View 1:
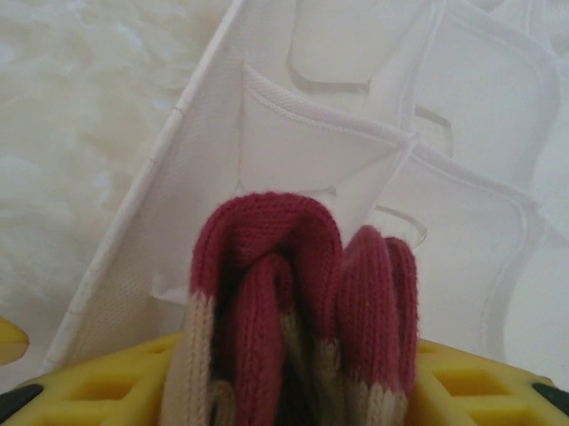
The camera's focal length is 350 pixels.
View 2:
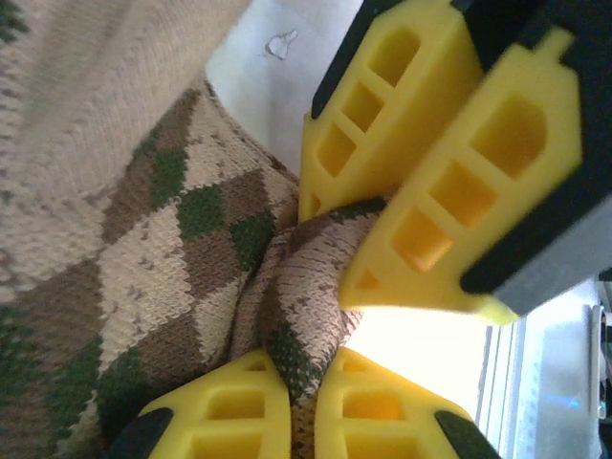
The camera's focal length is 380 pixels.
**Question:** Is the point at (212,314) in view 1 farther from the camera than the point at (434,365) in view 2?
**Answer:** No

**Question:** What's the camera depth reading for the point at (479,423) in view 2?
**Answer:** 22.7cm

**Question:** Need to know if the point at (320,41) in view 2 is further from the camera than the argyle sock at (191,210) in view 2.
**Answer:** Yes

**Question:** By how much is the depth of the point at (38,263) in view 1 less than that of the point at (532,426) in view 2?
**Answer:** 14.8cm

